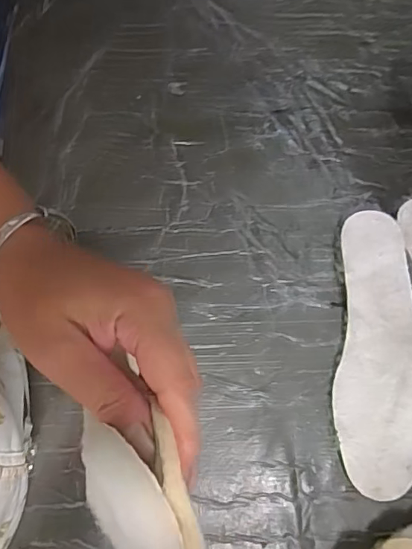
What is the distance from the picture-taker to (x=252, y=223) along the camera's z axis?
0.552 m

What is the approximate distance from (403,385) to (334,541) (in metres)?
0.162

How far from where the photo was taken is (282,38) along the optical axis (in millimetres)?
613

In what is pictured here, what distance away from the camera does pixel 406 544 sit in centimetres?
44.1

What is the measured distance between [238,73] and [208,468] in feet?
1.504

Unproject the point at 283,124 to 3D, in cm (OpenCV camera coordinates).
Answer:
(9.2, -18.4, 58.2)

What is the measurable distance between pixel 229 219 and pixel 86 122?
210 mm

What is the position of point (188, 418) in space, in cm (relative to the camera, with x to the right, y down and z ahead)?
(-0.8, 5.9, 20.4)

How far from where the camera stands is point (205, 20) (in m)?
0.609

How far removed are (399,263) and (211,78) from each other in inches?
12.28

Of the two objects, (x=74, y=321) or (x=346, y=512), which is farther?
(x=346, y=512)

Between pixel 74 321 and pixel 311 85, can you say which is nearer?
pixel 74 321

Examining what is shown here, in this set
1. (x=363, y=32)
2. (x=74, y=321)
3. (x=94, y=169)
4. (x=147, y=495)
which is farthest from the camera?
(x=363, y=32)

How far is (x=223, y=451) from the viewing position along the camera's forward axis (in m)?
0.492

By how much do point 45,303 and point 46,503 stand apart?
34.3 centimetres

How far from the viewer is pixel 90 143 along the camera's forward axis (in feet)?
1.835

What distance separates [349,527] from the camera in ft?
1.584

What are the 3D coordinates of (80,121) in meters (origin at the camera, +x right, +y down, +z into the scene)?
(-0.154, -0.187, 0.563)

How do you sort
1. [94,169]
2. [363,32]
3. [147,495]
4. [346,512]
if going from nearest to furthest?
[147,495], [346,512], [94,169], [363,32]

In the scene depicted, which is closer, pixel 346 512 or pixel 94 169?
pixel 346 512

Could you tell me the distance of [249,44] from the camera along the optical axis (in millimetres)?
607

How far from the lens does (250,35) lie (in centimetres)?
61.4
